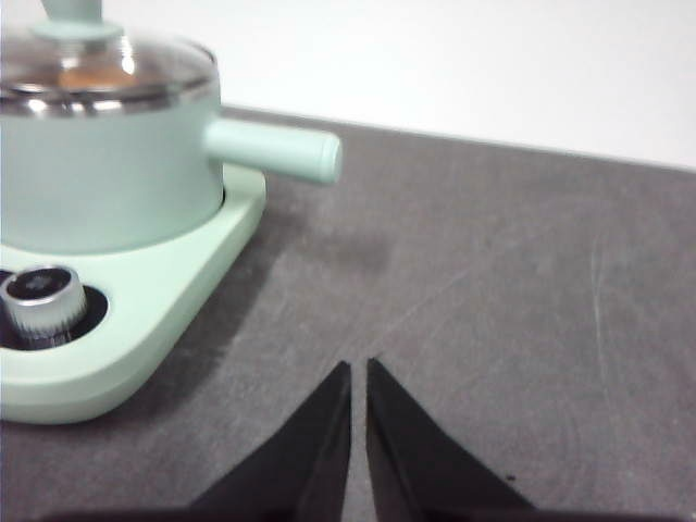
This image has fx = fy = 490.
Which is at less depth: the point at (446, 483) or the potato seen at (87, 77)? The point at (446, 483)
Which is at less depth: the steamer seen at (104, 179) or the point at (638, 110)? The steamer seen at (104, 179)
Which is at less depth: the point at (681, 165) or the point at (111, 211)? The point at (111, 211)
Let me know the depth of the point at (680, 423). 29.5 cm
Tell me the distance between the potato seen at (87, 77) and the steamer seen at (104, 179). 5.2 cm
Let me know the depth of the point at (47, 29). 28.0 cm
Now find how far the point at (507, 459) is from the point at (111, 211). 25.6 cm
